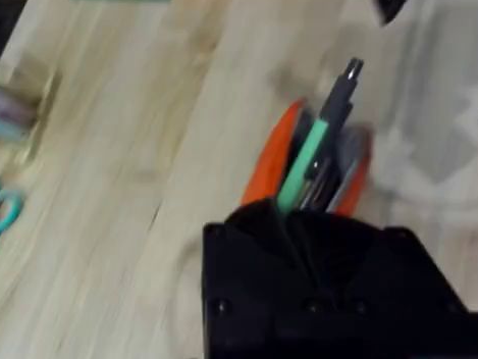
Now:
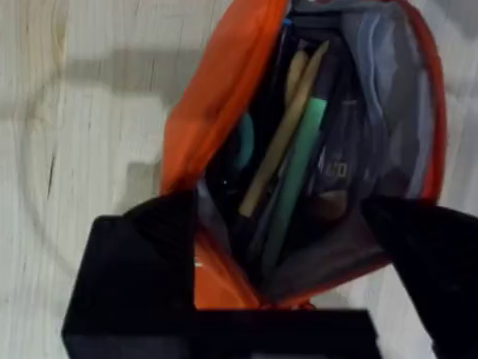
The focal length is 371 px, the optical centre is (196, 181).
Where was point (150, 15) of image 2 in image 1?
[231, 126]
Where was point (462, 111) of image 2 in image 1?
[429, 202]
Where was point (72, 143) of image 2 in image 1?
[174, 189]
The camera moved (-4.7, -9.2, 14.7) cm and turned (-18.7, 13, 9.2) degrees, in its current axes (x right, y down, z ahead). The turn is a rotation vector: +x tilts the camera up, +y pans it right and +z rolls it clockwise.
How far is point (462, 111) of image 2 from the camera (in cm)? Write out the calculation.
Same point in image 1: (429, 202)
Lens distortion: small
With the camera's turn undone = (429, 202) rotated by (18.7, -13, -9.2) degrees = (323, 53)
Disparity in x = 323 - 462 = -139 px
Pixels from centre = 323 - 196 = 127 px
Depth = (focal length · move right - pixels from centre · move ahead) / disparity = (371 · (-4.7) - 127 · 14.7) / (-139) = (-1743.7 - 1866.9) / (-139) = -3610.6 / (-139) = 26.0 cm
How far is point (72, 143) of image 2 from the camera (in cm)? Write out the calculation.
Same point in image 1: (174, 189)
Lens distortion: small
With the camera's turn undone = (174, 189) rotated by (18.7, -13, -9.2) degrees = (75, 73)
Disparity in y = 73 - 143 = -70 px
Pixels from centre = 73 - 181 = -108 px
Depth = (focal length · move down - pixels from centre · move ahead) / disparity = (371 · (-9.2) - (-108) · 14.7) / (-70) = (-3413.2 - (-1587.6)) / (-70) = -1825.6 / (-70) = 26.1 cm
